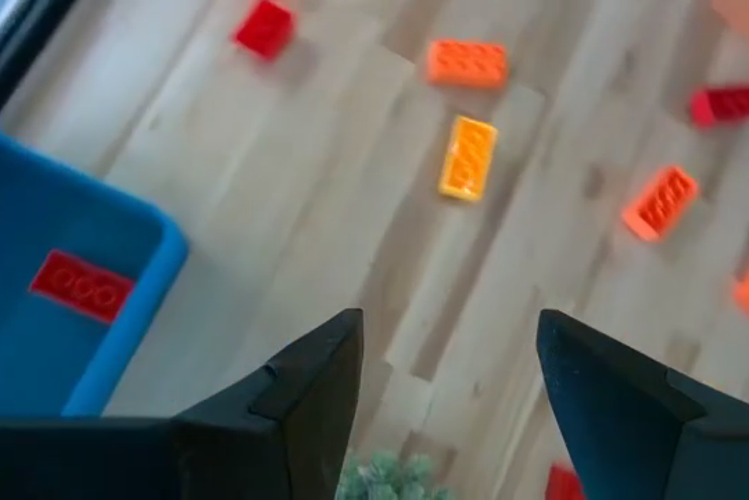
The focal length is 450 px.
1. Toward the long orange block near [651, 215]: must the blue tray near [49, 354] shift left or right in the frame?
Right.
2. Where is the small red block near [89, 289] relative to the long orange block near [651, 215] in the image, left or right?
Left.
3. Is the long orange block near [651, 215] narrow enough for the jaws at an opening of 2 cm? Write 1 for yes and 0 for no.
0
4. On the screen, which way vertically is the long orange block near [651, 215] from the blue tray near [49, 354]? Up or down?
Up.
